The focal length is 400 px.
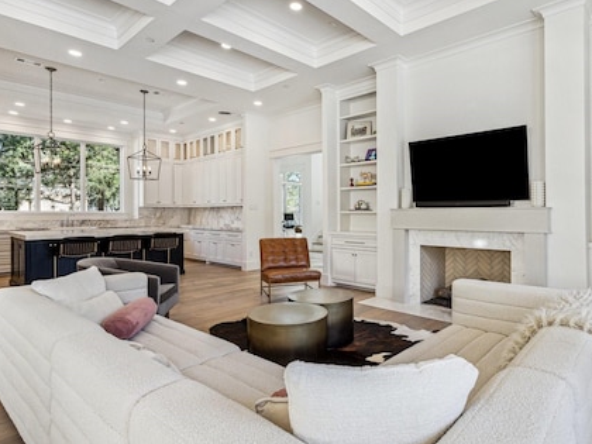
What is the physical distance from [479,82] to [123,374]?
4.56 metres

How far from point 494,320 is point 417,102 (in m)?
3.26

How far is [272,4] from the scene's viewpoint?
13.9ft

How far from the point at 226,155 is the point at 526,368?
7856 millimetres

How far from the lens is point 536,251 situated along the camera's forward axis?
3702mm

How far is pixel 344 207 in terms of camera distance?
607 centimetres

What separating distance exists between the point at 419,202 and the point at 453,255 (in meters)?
0.86

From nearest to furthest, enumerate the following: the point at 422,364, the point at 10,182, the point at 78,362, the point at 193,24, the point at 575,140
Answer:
the point at 422,364 < the point at 78,362 < the point at 575,140 < the point at 193,24 < the point at 10,182

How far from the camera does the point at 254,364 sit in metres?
2.05

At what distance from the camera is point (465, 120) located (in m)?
4.51

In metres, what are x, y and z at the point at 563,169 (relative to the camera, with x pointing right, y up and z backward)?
(2.52, 0.49, -3.55)

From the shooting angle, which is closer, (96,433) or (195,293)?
(96,433)

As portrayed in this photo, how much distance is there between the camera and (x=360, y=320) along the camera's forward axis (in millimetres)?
4103

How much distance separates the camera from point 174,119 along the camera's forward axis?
27.9 feet

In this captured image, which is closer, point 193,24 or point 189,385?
point 189,385

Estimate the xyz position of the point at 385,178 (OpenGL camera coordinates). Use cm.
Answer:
(117, 56, -505)

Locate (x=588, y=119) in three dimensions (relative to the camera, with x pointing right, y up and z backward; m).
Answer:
(2.76, 0.97, -3.52)

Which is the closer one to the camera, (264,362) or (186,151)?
(264,362)

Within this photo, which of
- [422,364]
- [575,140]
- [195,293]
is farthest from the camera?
[195,293]

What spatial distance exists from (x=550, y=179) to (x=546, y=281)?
3.21 ft

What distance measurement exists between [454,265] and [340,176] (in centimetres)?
211

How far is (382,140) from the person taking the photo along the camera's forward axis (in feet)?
16.6

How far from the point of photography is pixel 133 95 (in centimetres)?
749
